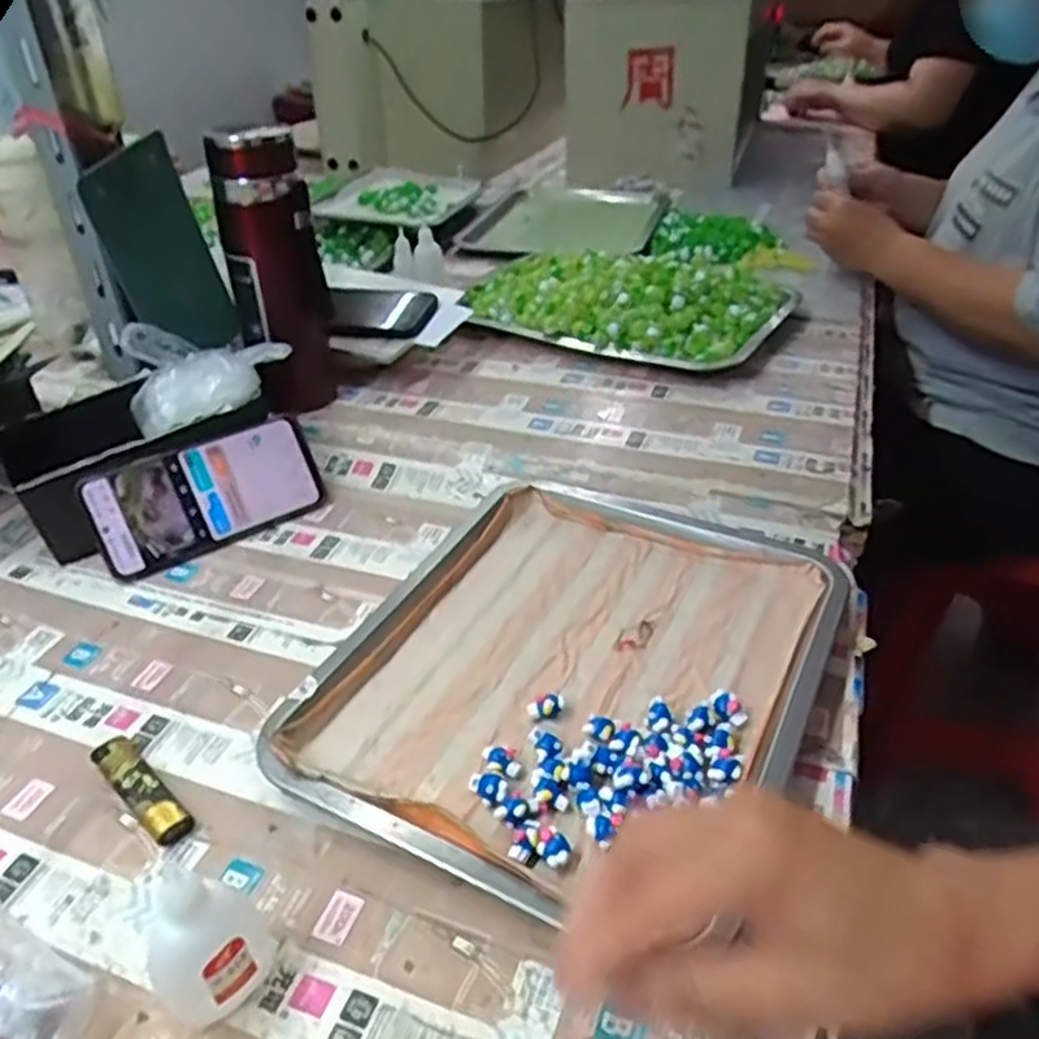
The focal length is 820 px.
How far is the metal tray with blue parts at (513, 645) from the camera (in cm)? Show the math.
Opposite edges: (390, 595), (784, 790)
Actual span parallel to the image plane ≈ 26.6 cm
Span in the image = √((784 − 390)² + (790 − 595)²) = 440 px
Distance from the camera = focal length × actual span / span in the image = 820 × 26.6 / 440 = 49.6 cm
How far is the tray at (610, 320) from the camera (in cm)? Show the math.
Opposite edges: (481, 280), (776, 328)
Actual span parallel to the image plane ≈ 31.5 cm
Span in the image = √((776 − 481)² + (328 − 280)²) = 299 px
Distance from the camera = focal length × actual span / span in the image = 820 × 31.5 / 299 = 86.4 cm
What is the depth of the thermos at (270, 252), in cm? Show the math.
Opposite edges: (244, 126), (306, 413)
Actual span parallel to the image plane ≈ 24.5 cm
Span in the image = √((306 − 244)² + (413 − 126)²) = 294 px
Distance from the camera = focal length × actual span / span in the image = 820 × 24.5 / 294 = 68.3 cm
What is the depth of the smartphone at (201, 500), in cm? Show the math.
Opposite edges: (95, 536), (311, 453)
Actual span parallel to the image plane ≈ 17.5 cm
Span in the image = √((311 − 95)² + (536 − 453)²) = 231 px
Distance from the camera = focal length × actual span / span in the image = 820 × 17.5 / 231 = 62.1 cm
